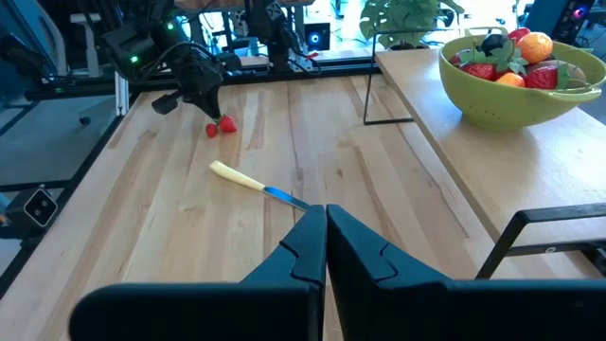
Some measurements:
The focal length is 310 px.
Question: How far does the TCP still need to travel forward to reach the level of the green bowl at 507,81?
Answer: 20 cm

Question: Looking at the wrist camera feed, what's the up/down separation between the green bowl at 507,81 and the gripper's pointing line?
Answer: Up: 3 cm

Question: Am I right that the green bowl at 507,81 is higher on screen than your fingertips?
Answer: Yes

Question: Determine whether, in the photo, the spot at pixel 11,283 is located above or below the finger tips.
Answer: Below

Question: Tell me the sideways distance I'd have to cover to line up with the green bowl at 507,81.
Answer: Right: 18 cm

